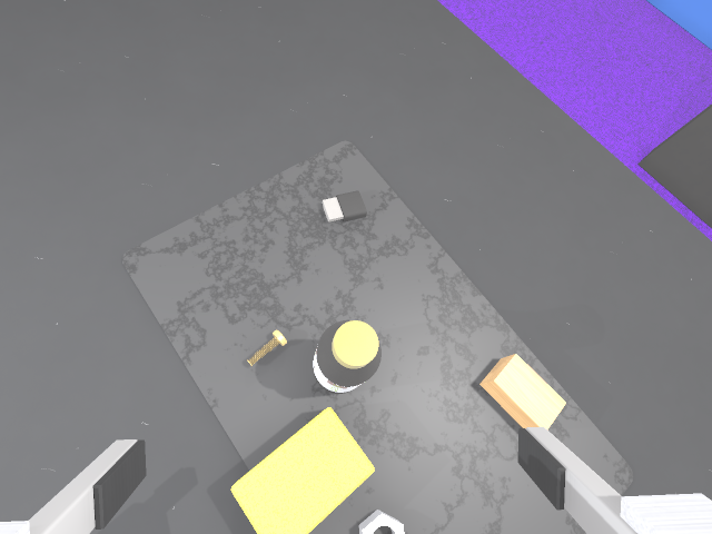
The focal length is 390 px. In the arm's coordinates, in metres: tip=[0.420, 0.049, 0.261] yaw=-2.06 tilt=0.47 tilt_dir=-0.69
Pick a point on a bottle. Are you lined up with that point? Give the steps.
Bottle: pixel (346, 356)
Where the gripper would land: (309, 436)
Offset right in the image ≈ 0.020 m
Offset up in the image ≈ 0.048 m
Image right, in the arm's axes = (cos(yaw), sin(yaw)) = (cos(-2.06), sin(-2.06)) = (-0.470, -0.883)
Image up, in the arm's axes = (-sin(yaw), cos(yaw)) = (0.883, -0.470)
Move = offset right × image right + offset up × image up = 0.020 × (-0.470, -0.883) + 0.048 × (0.883, -0.470) = (0.033, -0.040) m
Target = tip + move = (0.420, 0.049) + (0.033, -0.040) = (0.453, 0.009) m
Distance to move = √(0.033² + (-0.040)²) = 0.052 m
Lined up (within 0.02 m)? 0.052 ≥ 0.02, so no
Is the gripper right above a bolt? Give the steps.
Bolt: pixel (268, 347)
Where the gripper would land: (309, 436)
Offset right in the image ≈ -0.036 m
Offset up in the image ≈ 0.072 m
Image right, in the arm's axes = (cos(yaw), sin(yaw)) = (cos(-2.06), sin(-2.06)) = (-0.470, -0.883)
Image up, in the arm's axes = (-sin(yaw), cos(yaw)) = (0.883, -0.470)
Move = offset right × image right + offset up × image up = -0.036 × (-0.470, -0.883) + 0.072 × (0.883, -0.470) = (0.080, -0.002) m
Target = tip + move = (0.420, 0.049) + (0.080, -0.002) = (0.500, 0.047) m
Distance to move = √(0.080² + (-0.002)²) = 0.080 m
Lined up (within 0.02 m)? 0.080 ≥ 0.02, so no
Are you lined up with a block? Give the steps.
Block: pixel (523, 393)
Where the gripper would land: (309, 436)
Offset right in the image ≈ 0.185 m
Offset up in the image ≈ 0.028 m
Image right, in the arm's axes = (cos(yaw), sin(yaw)) = (cos(-2.06), sin(-2.06)) = (-0.470, -0.883)
Image up, in the arm's axes = (-sin(yaw), cos(yaw)) = (0.883, -0.470)
Move = offset right × image right + offset up × image up = 0.185 × (-0.470, -0.883) + 0.028 × (0.883, -0.470) = (-0.062, -0.177) m
Target = tip + move = (0.420, 0.049) + (-0.062, -0.177) = (0.358, -0.128) m
Distance to move = √((-0.062)² + (-0.177)²) = 0.188 m
Lined up (within 0.02 m)? 0.188 ≥ 0.02, so no
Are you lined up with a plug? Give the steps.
Plug: pixel (345, 207)
Where the gripper would land: (309, 436)
Offset right in the image ≈ 0.034 m
Offset up in the image ≈ 0.215 m
Image right, in the arm's axes = (cos(yaw), sin(yaw)) = (cos(-2.06), sin(-2.06)) = (-0.470, -0.883)
Image up, in the arm's axes = (-sin(yaw), cos(yaw)) = (0.883, -0.470)
Move = offset right × image right + offset up × image up = 0.034 × (-0.470, -0.883) + 0.215 × (0.883, -0.470) = (0.174, -0.131) m
Target = tip + move = (0.420, 0.049) + (0.174, -0.131) = (0.594, -0.082) m
Distance to move = √(0.174² + (-0.131)²) = 0.218 m
Lined up (within 0.02 m)? 0.218 ≥ 0.02, so no
